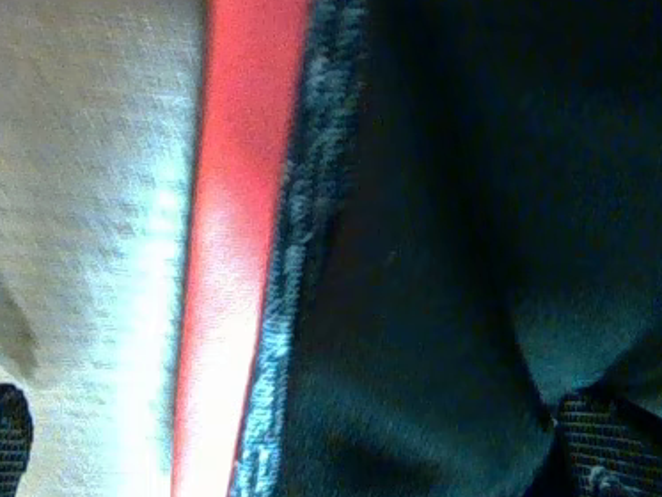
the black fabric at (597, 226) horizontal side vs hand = right
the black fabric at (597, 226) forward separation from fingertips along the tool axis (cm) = 0.8
